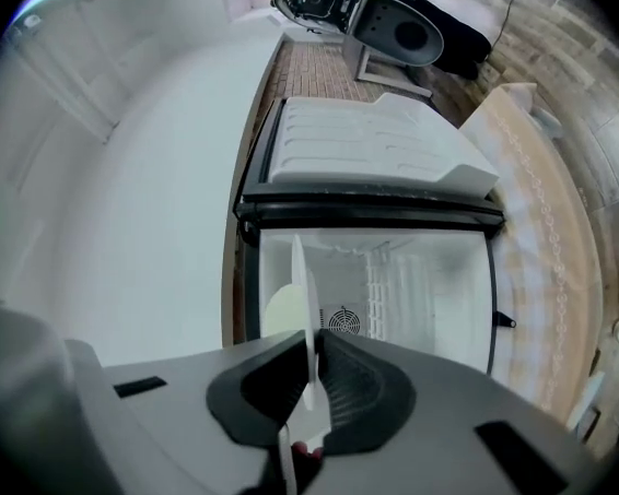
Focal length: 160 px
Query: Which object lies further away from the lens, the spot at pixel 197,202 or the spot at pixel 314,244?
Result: The more distant is the spot at pixel 197,202.
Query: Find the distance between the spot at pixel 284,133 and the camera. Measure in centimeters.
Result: The spot at pixel 284,133 sits about 26.4 cm away.
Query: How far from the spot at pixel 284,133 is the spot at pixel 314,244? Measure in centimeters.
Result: Estimated: 20.7 cm.
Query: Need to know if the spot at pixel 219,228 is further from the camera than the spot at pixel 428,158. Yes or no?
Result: Yes
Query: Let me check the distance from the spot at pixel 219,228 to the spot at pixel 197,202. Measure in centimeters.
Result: It comes to 15.5 cm.
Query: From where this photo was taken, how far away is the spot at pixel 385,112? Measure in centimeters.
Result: Close to 34.7 cm.
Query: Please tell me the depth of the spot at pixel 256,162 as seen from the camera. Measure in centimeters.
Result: 20.5 cm.
